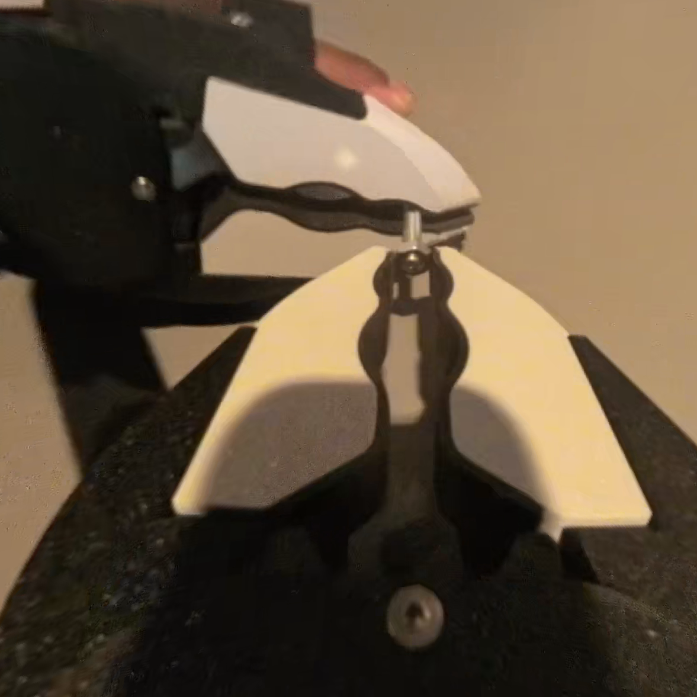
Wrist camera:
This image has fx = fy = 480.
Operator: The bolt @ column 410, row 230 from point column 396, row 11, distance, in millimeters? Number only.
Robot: 195
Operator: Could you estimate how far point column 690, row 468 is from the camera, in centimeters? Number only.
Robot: 6.5
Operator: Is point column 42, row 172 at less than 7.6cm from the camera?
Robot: no
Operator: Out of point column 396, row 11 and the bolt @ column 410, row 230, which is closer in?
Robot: bolt @ column 410, row 230
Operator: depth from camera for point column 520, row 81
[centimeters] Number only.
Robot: 21.3
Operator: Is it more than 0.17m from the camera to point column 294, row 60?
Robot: no
